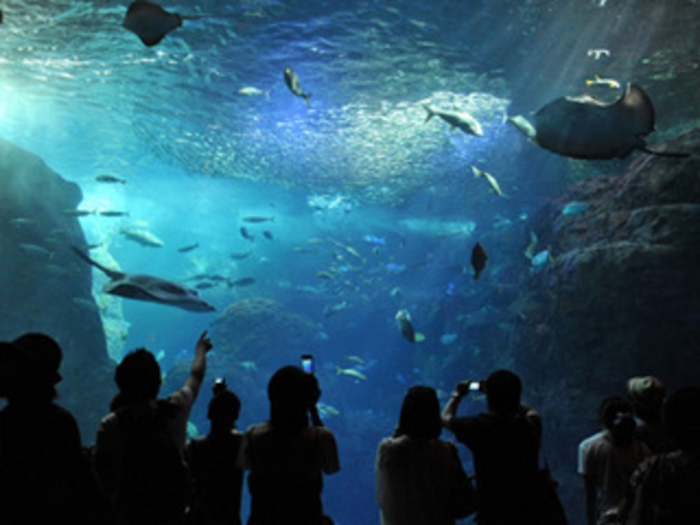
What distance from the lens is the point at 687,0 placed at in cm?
979

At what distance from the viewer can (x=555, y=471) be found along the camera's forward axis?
10.4 m

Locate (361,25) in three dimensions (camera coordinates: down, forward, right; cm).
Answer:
(-601, 1097, 28)

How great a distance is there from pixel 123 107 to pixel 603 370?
1919cm

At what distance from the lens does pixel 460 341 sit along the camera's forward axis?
20484 mm

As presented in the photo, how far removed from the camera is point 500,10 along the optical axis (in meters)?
10.2

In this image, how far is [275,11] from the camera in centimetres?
1062

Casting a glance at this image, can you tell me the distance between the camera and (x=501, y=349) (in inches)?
651

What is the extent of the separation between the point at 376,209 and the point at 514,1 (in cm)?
2246

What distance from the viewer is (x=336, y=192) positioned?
28078 millimetres

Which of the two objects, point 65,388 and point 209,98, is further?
point 209,98

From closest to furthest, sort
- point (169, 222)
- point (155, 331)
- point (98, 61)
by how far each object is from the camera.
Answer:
1. point (98, 61)
2. point (155, 331)
3. point (169, 222)

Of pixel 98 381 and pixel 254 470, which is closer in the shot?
pixel 254 470

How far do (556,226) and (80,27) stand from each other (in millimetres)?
14262

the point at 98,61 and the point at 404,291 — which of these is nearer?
the point at 98,61

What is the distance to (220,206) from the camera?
4059 centimetres

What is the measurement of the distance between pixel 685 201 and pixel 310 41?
981cm

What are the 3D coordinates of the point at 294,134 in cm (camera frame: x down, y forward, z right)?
(-564, 1903, -244)

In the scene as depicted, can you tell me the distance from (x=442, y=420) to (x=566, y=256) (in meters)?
8.81

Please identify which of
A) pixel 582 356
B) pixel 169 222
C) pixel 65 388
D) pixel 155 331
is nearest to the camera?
pixel 582 356

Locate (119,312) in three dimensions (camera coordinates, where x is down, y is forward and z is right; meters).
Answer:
(2.97, 25.67, -13.68)

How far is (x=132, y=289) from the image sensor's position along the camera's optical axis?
11.6 feet

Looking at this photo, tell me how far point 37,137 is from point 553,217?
87.1ft
